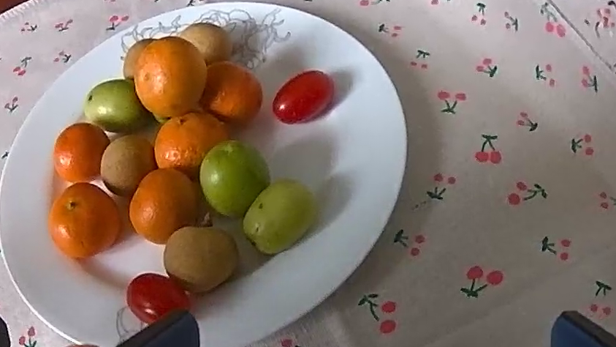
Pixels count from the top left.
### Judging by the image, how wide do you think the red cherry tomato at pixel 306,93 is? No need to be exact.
Somewhere near 0.02 m.

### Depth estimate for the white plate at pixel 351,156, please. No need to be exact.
0.24 m, roughly.

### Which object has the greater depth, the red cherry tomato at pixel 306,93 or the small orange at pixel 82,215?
The red cherry tomato is further away.

